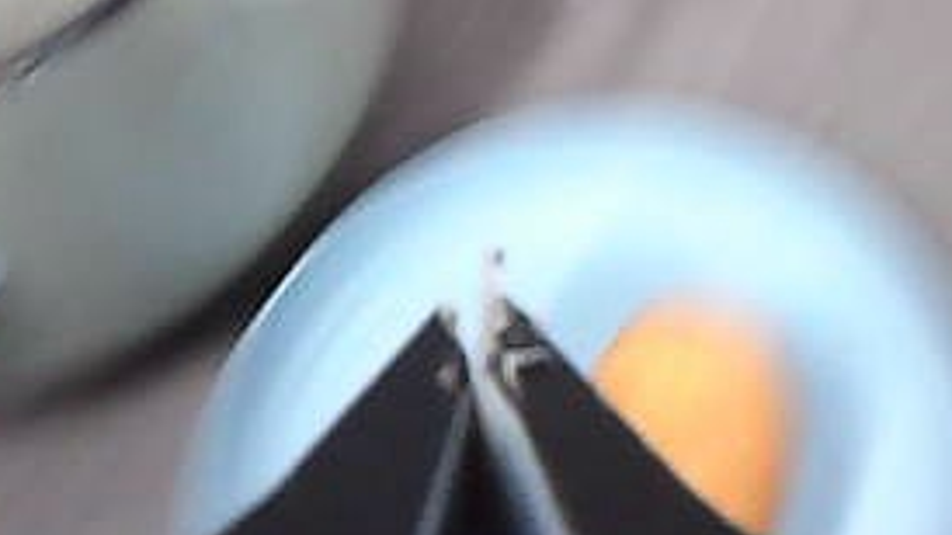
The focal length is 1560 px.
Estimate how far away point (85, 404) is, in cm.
44.9
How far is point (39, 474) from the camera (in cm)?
43.9
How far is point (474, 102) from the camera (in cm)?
49.2
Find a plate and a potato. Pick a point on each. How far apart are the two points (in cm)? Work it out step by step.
Plate: pixel (873, 328), depth ≈ 41.3 cm
Potato: pixel (703, 408), depth ≈ 36.0 cm
Difference in the image plane ≈ 5.3 cm
Depth difference = 41.3 - 36.0 = 5.3 cm
Total distance = sqrt(difference in the image plane^2 + depth difference^2) = sqrt(5.3^2 + 5.3^2) = 7.5 cm
